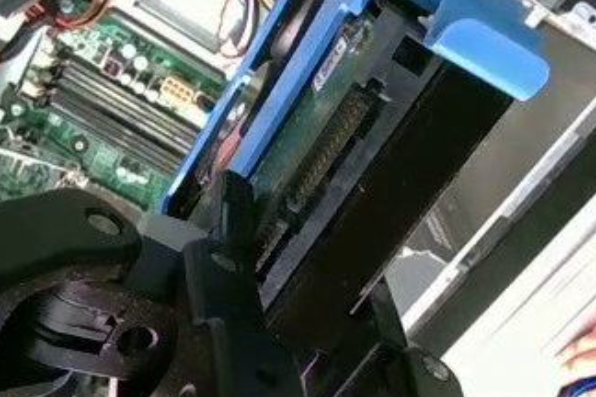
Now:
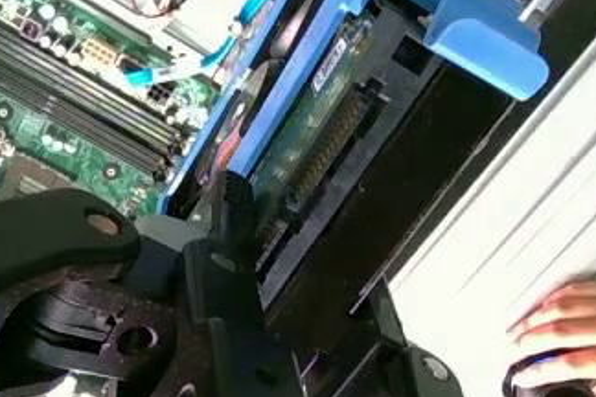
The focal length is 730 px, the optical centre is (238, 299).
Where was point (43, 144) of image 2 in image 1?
[116, 175]
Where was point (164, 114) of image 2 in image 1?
hidden
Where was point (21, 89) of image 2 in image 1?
[98, 123]
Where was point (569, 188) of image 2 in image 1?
out of view
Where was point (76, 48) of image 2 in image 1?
[154, 85]
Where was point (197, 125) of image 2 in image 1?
hidden
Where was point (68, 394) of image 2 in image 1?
out of view
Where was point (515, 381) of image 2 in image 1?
out of view
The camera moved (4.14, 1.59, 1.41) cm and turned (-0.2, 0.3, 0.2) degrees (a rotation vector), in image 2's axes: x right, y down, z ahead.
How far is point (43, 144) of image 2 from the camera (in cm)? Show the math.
In image 1: (116, 175)
Lens distortion: small
With the camera's turn undone = (116, 175) rotated by (0.2, -0.3, -0.2) degrees = (112, 173)
Parallax in x = 112 - 43 = 69 px
Pixels from centre = 112 - 238 = -126 px
Depth = (focal length * move right - pixels from centre * move ahead) / parallax = (730 * 4.14 - (-126) * 1.41) / 69 = (3022.2 - (-177.66)) / 69 = 3199.86 / 69 = 46.4 cm
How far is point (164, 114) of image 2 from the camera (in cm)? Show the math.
In image 1: hidden, so can't triangulate
Estimated depth ~ 44.2 cm
